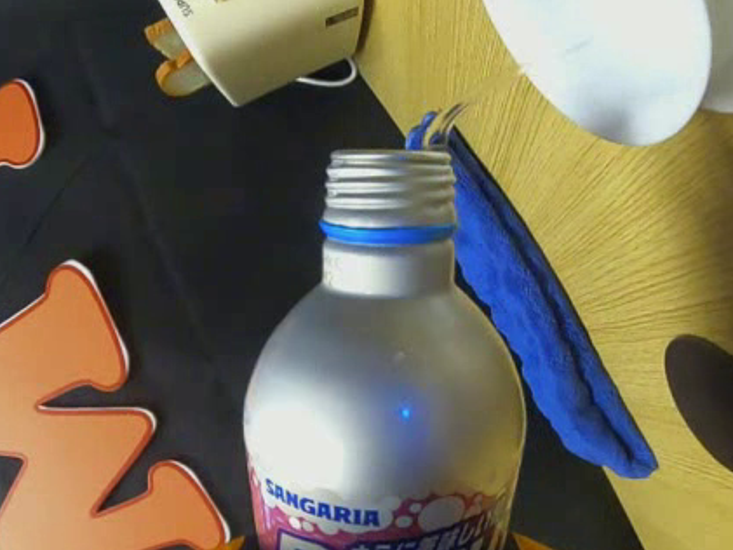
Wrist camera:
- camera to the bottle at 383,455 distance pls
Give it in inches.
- 3.6 inches
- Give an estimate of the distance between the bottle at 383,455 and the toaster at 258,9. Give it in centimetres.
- 42.3 centimetres
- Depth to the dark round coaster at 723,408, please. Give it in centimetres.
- 23.6 centimetres
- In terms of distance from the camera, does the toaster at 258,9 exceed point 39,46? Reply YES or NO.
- NO
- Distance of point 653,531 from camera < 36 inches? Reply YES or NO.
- YES
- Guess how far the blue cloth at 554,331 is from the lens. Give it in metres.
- 0.400 metres
